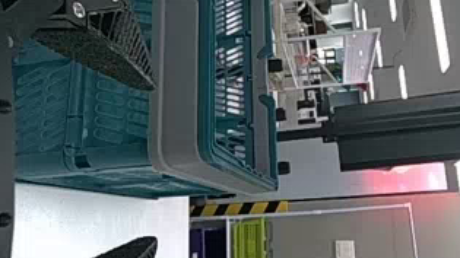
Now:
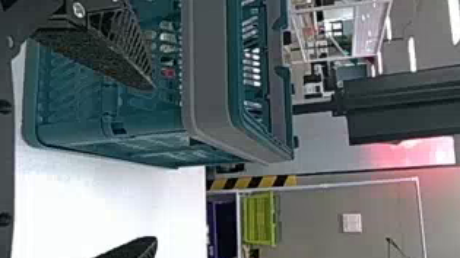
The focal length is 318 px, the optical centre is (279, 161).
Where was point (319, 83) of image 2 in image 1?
[312, 109]
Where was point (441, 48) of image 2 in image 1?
[430, 76]
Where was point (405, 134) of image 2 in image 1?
[395, 161]
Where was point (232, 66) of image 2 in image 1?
[203, 98]
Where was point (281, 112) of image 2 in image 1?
[264, 141]
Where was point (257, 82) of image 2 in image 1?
[241, 111]
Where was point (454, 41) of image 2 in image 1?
[443, 69]
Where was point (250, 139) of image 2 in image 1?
[223, 172]
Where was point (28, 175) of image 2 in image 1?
out of view
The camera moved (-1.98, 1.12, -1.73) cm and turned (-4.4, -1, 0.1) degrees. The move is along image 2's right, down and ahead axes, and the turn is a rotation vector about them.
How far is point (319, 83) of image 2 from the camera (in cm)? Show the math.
In image 1: (312, 109)
Lens distortion: small
Without the rotation = (312, 109) rotated by (4.4, 1, -0.1) degrees = (318, 83)
Parallax in x = 318 − 319 = -1 px, too small to triangulate
Depth by eye ≈ 601.7 cm
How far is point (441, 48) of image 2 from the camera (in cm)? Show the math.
In image 1: (430, 76)
Lens distortion: small
Without the rotation = (430, 76) rotated by (4.4, 1, -0.1) degrees = (440, 48)
Parallax in x = 440 − 441 = -1 px, too small to triangulate
Depth by eye ≈ 456.5 cm
